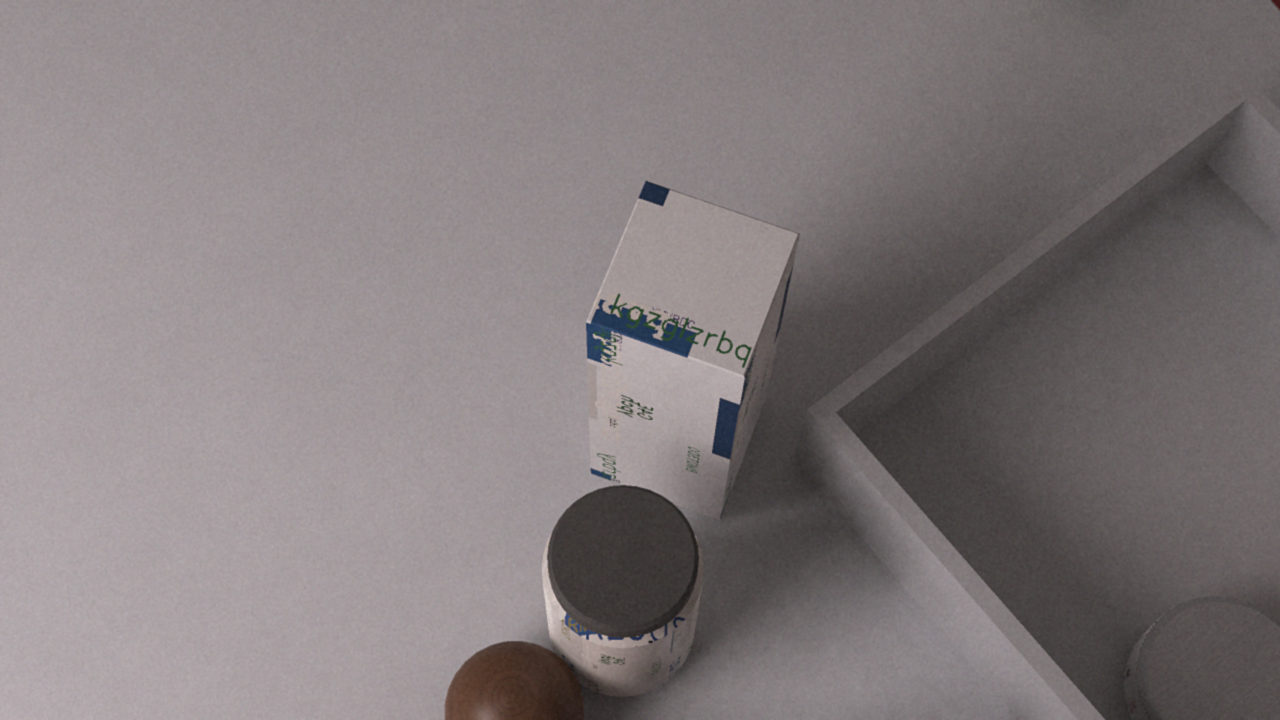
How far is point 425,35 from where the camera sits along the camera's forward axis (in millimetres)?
1111

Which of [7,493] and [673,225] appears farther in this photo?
[7,493]

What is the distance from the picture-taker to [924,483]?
1.013 meters

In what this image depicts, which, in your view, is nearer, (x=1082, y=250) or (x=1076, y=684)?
(x=1076, y=684)

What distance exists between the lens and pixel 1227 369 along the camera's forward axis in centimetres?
103.9

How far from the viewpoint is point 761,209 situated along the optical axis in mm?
1073

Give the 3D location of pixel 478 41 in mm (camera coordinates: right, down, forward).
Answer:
(-92, -181, 1110)

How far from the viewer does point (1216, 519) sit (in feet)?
3.306

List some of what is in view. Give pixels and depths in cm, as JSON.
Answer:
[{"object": "jar", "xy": [622, 589], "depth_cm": 85.9}]

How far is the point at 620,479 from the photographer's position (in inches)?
39.58

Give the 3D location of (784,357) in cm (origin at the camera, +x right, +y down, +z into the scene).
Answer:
(7.7, -0.1, 104.1)

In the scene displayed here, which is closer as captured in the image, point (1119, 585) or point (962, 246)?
point (1119, 585)

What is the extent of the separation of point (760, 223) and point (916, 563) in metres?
0.211

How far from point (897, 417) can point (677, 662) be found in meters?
0.182

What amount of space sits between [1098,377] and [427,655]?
380 millimetres

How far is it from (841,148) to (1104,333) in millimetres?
176

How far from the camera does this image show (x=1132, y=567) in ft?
3.274

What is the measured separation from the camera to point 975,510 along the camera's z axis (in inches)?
39.68
